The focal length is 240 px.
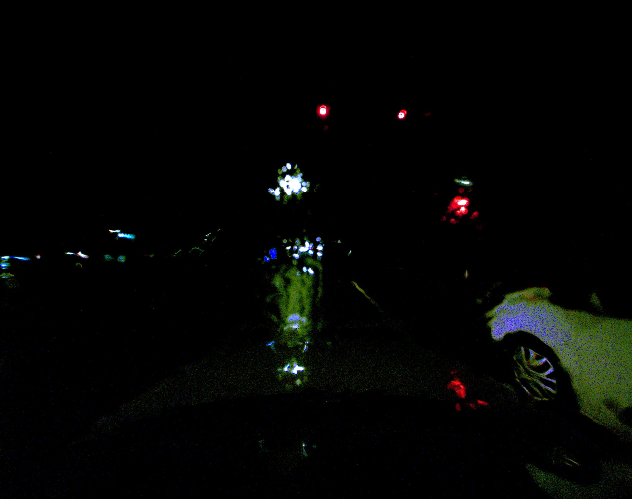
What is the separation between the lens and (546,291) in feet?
7.17

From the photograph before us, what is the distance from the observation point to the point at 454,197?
9523 mm

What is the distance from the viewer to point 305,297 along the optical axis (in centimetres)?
758

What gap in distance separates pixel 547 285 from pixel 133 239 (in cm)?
2363

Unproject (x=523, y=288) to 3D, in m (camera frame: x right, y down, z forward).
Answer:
(2.10, 0.42, 2.45)

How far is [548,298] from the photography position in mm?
2158

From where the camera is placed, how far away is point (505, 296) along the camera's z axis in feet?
8.09

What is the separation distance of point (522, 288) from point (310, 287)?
24.1ft

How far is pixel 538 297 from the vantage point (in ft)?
7.43

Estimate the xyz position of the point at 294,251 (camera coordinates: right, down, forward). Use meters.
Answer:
(-3.08, 0.41, 28.48)

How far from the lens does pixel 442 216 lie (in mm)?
18754

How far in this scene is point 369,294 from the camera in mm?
7778

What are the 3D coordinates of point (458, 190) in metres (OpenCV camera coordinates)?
(5.38, -2.23, 9.22)

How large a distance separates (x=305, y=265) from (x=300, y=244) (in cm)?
249

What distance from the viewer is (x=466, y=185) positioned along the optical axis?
341 inches
